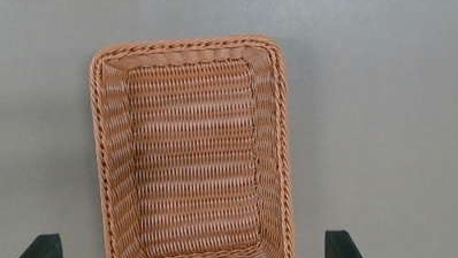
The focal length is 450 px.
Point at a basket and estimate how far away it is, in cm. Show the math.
Location: (191, 111)
Edge pixels: (100, 176), (287, 162)
Apparent size = √((287 − 100)² + (176 − 162)²) = 188 px
Real size ≈ 24.1 cm
Depth = focal length × real size ÷ apparent size = 450 × 24.1 ÷ 188 = 57.7 cm
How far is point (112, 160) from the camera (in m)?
0.581
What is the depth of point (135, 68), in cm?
61.0
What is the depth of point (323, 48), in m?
0.619
